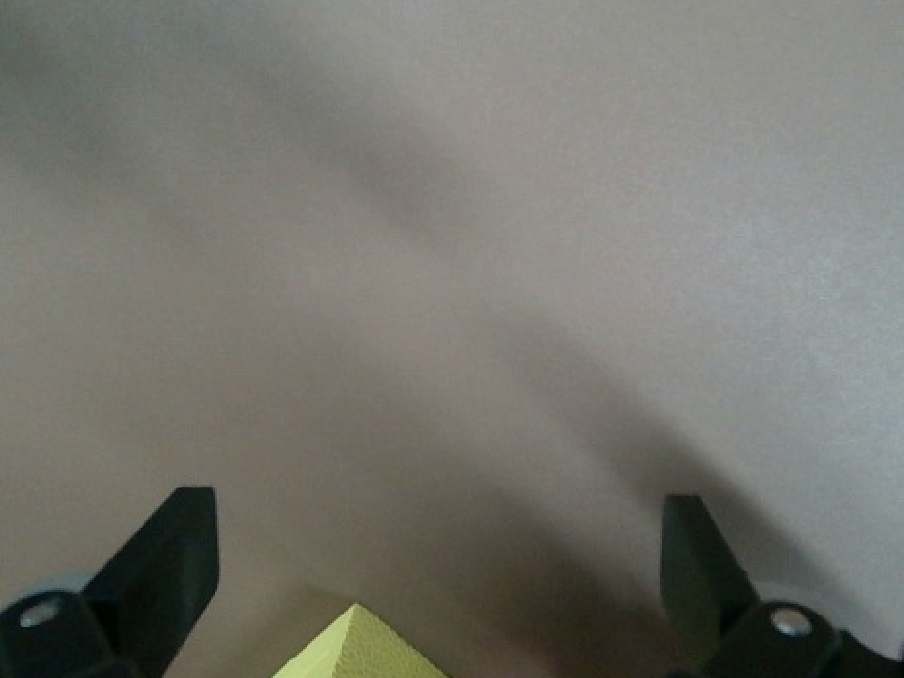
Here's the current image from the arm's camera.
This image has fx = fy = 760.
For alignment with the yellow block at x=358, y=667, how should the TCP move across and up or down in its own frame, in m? It's 0.044 m left and 0.125 m down in the gripper's frame.
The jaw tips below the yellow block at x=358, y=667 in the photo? No.
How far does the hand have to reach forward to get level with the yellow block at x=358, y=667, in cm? Roughly 13.8 cm ahead of the tips.
